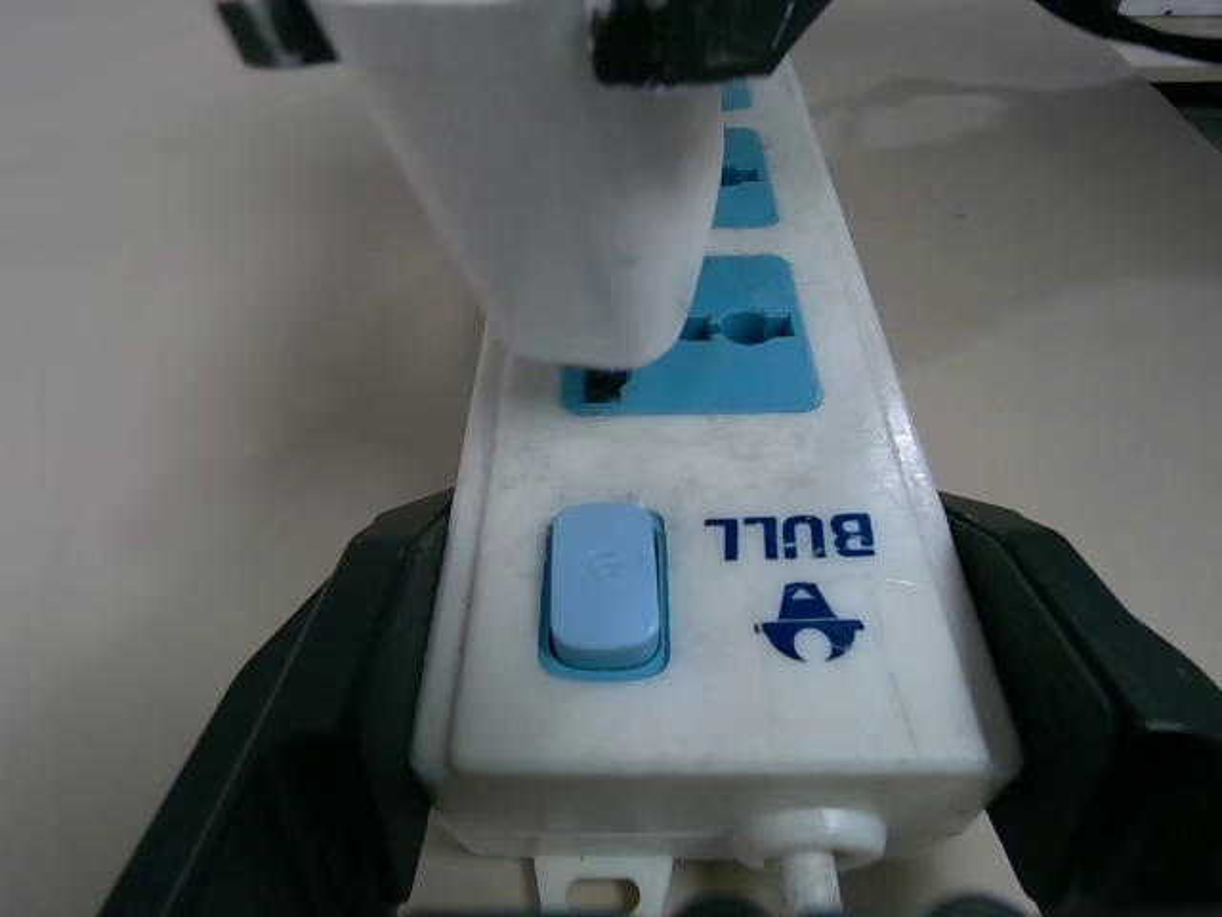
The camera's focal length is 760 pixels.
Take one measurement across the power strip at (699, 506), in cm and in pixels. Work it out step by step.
Real size ≈ 5.7 cm
Edges: (442, 592), (913, 435)
Size in the image = √((913 - 442)² + (592 - 435)²) = 496 px
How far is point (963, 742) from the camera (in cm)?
6.7
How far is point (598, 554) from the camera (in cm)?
7.7
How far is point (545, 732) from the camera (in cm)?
6.9
